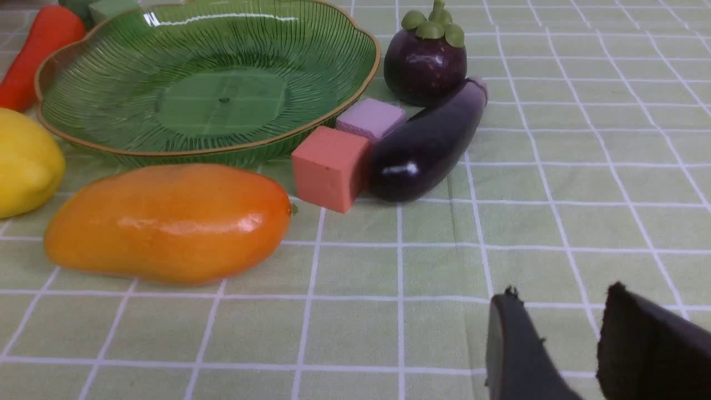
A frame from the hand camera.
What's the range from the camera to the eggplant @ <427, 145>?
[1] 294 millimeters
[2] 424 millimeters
[1]
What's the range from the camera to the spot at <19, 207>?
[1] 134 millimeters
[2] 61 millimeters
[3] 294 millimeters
[3]
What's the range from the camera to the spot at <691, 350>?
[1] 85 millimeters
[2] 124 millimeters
[1]
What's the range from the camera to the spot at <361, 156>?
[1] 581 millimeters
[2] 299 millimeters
[2]
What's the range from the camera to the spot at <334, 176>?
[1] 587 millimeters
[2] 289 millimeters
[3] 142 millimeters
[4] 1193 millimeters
[2]
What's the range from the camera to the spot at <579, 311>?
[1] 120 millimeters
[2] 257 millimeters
[2]
